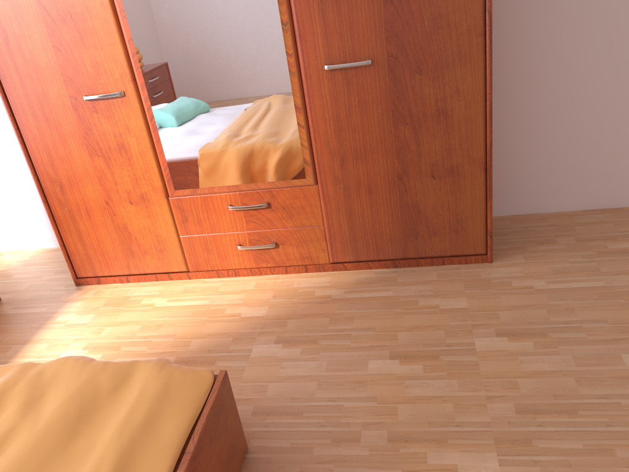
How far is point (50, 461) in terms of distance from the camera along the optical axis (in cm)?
125

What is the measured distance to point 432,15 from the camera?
1950 mm

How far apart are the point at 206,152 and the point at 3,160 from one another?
1.43 m

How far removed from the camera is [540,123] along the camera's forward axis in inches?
99.1

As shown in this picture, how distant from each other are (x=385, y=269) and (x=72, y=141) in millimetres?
1485

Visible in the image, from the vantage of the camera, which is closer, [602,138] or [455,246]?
[455,246]

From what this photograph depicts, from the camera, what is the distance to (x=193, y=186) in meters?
2.39

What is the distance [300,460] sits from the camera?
1564 millimetres

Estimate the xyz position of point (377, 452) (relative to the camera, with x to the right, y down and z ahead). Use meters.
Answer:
(0.18, 0.62, 1.55)

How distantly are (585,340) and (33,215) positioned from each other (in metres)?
2.89

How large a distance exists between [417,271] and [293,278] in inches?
22.0

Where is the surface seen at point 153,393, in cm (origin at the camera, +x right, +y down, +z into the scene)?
(-41, 41, 141)

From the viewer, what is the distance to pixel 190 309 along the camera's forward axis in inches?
93.8

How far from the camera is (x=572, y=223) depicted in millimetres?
2575

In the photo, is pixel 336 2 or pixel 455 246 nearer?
pixel 336 2

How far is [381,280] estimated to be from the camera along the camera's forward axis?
7.77 feet

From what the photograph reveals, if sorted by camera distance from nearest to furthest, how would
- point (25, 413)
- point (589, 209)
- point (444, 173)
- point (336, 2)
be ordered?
point (25, 413) → point (336, 2) → point (444, 173) → point (589, 209)

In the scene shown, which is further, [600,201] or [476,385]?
[600,201]

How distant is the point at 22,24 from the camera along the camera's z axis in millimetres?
2170

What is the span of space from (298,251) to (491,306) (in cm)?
87

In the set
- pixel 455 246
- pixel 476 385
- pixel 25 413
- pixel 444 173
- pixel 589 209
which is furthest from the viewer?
pixel 589 209

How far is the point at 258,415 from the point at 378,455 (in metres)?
0.42

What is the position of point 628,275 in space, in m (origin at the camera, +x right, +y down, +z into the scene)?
(1.23, 0.15, 2.14)
